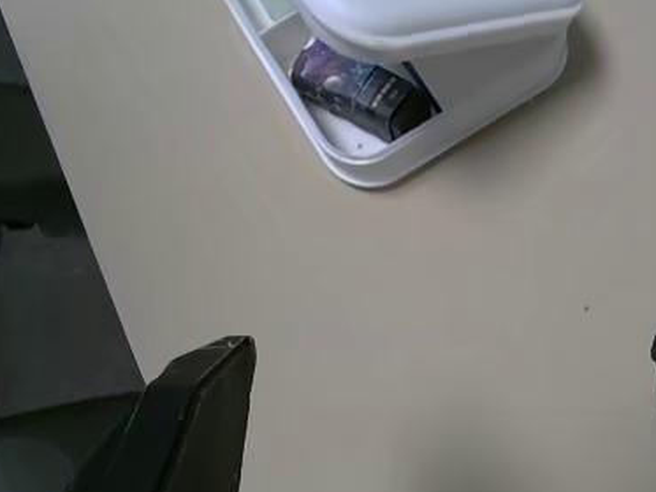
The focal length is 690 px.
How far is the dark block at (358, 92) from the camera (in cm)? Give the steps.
Actual span ≈ 4.6 cm
Edges: (296, 61), (421, 123)
Span in pixels = √((421 - 296)² + (123 - 61)²) = 140 px
Distance = focal length · actual span / span in pixels = 690 · 4.6 / 140 = 22.7 cm
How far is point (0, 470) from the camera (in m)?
0.345
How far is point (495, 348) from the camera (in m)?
0.199
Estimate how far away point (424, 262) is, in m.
0.210
